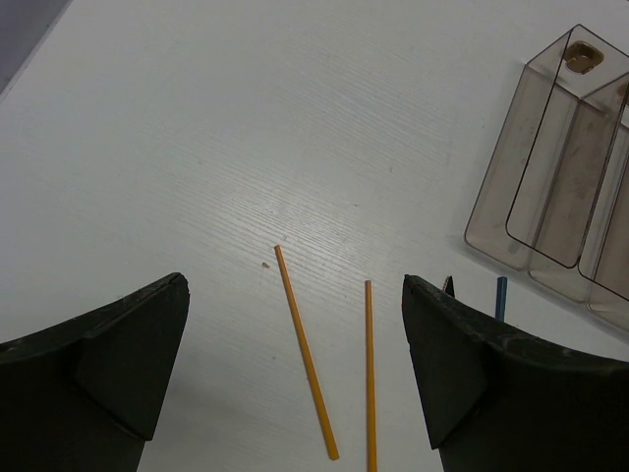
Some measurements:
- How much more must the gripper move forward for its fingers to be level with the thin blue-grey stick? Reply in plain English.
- The thin blue-grey stick is 4.8 inches ahead.
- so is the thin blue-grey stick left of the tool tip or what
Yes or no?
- no
